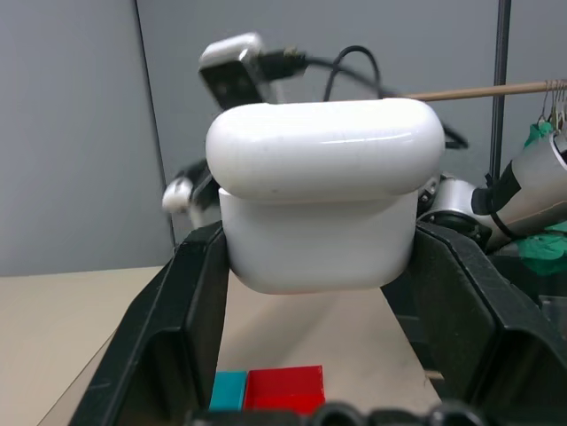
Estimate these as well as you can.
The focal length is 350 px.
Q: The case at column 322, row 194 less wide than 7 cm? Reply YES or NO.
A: YES.
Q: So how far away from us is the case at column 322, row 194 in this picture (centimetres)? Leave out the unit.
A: 7.6
